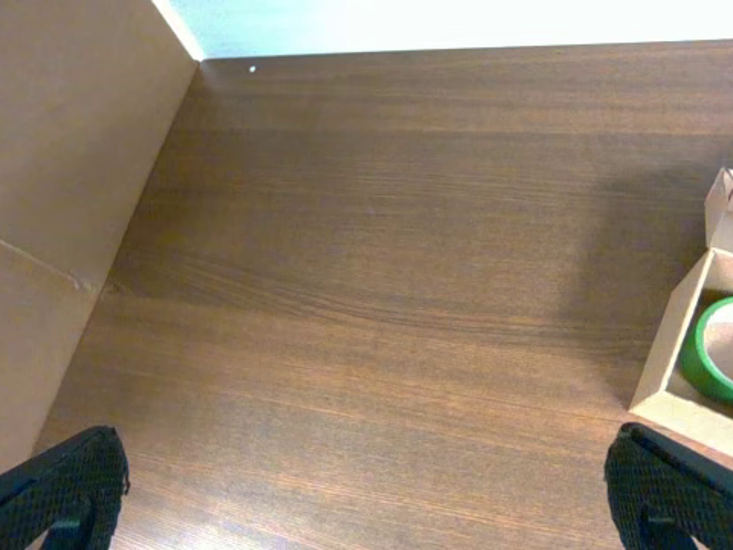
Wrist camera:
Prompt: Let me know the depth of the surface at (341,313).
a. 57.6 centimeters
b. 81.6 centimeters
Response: a

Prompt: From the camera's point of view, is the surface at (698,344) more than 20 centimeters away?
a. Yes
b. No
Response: a

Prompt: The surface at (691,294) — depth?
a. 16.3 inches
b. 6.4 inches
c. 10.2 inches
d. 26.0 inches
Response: a

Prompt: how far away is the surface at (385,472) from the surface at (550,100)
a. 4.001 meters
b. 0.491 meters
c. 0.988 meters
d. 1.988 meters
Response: b

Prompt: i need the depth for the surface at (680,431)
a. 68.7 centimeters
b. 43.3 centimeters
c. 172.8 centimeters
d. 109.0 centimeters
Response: b

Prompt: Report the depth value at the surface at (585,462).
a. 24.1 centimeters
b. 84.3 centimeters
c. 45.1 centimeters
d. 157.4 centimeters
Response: c

